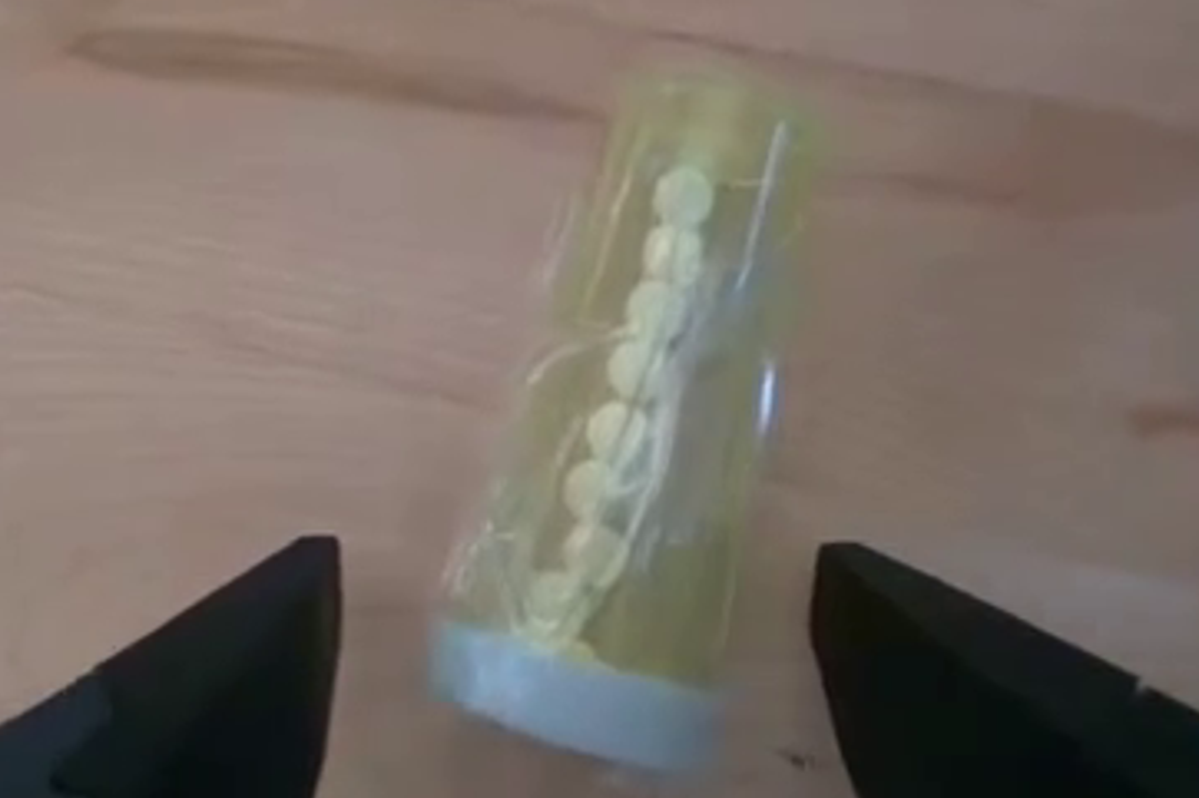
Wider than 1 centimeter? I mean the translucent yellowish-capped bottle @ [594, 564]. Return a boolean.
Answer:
true
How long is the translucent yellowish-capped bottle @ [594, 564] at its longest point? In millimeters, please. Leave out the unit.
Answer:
74
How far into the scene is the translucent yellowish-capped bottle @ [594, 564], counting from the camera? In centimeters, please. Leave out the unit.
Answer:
11.3
